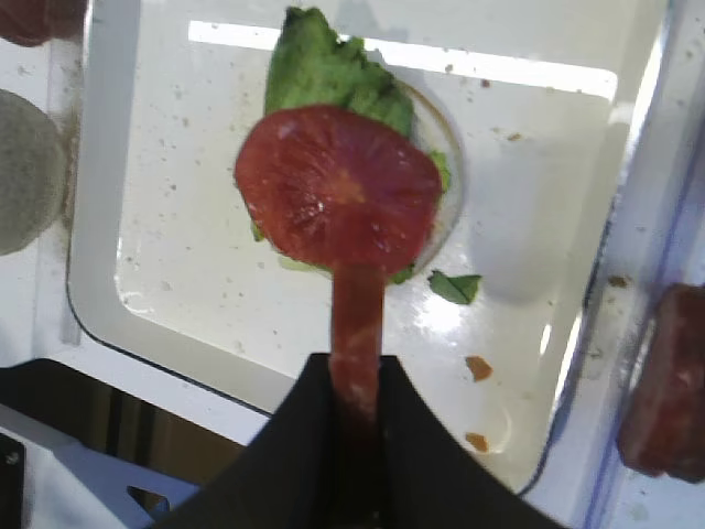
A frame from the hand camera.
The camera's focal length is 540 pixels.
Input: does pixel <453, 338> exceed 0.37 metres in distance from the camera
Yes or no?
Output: no
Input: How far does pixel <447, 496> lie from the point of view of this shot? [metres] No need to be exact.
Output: 0.07 metres
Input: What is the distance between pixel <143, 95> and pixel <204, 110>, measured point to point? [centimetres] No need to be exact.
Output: 4 centimetres
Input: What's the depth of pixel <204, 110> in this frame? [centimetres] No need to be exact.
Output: 28 centimetres
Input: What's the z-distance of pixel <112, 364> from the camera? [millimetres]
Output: 325 millimetres
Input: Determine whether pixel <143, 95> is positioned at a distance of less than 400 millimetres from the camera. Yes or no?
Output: yes
